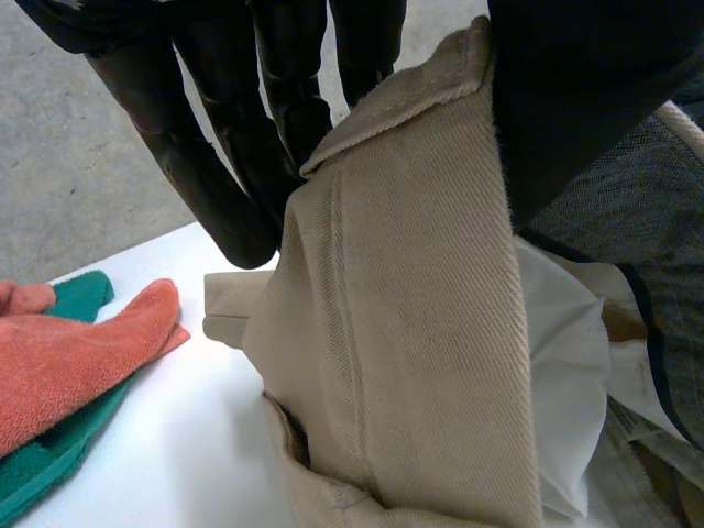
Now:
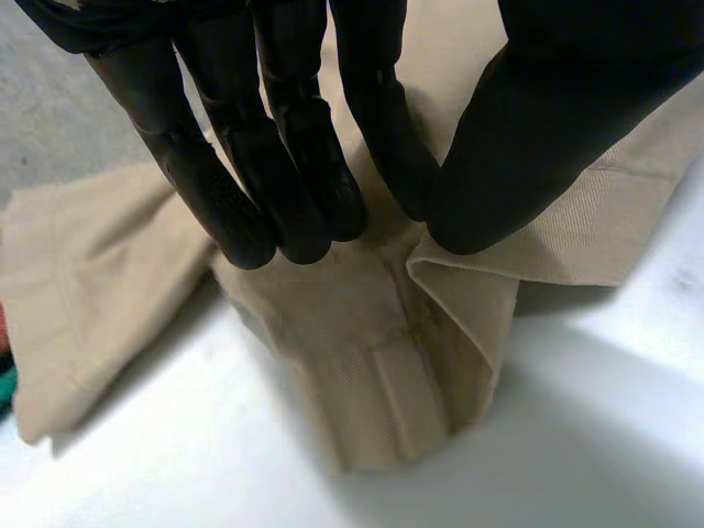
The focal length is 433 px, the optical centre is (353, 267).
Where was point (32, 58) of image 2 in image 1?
[115, 105]
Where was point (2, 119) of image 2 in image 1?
[67, 150]
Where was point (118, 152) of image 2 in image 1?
[161, 201]
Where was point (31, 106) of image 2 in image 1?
[98, 144]
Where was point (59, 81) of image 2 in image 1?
[131, 129]
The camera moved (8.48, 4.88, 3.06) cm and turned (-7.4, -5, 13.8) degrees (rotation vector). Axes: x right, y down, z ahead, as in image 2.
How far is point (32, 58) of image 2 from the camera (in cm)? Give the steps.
Same point in image 1: (115, 105)
Lens distortion: small
Corrected for the turn = (115, 105) rotated by (7.4, 5, -13.8) degrees = (114, 107)
Parallax in x = 114 - 32 = 82 px
Pixels from centre = 114 - 353 = -239 px
Depth = (focal length × move right - pixels from centre × move ahead) / parallax = (433 × 8.48 - (-239) × 3.06) / 82 = (3671.84 - (-731.34)) / 82 = 4403.18 / 82 = 53.7 cm
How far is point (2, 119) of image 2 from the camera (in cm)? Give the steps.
Same point in image 1: (67, 150)
Lens distortion: small
Corrected for the turn = (67, 150) rotated by (7.4, 5, -13.8) degrees = (85, 163)
Parallax in x = 85 - 2 = 83 px
Pixels from centre = 85 - 353 = -268 px
Depth = (focal length × move right - pixels from centre × move ahead) / parallax = (433 × 8.48 - (-268) × 3.06) / 83 = (3671.84 - (-820.08)) / 83 = 4491.92 / 83 = 54.1 cm
